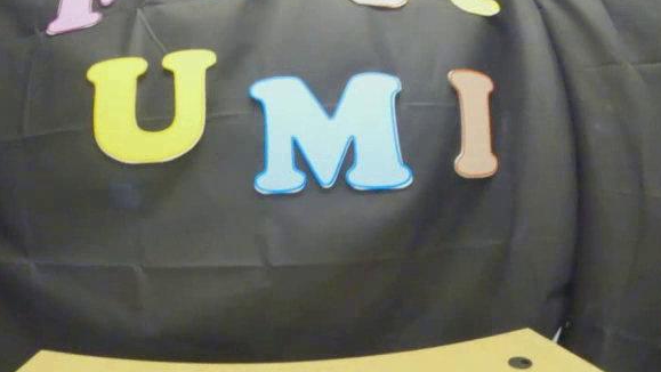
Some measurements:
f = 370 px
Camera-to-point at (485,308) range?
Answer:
30.7 inches.
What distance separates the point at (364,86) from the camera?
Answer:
32.3 inches.
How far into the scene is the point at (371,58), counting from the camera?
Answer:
33.1 inches.
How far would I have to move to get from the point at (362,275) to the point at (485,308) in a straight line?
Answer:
12.9 inches.
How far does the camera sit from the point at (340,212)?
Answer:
30.9 inches.
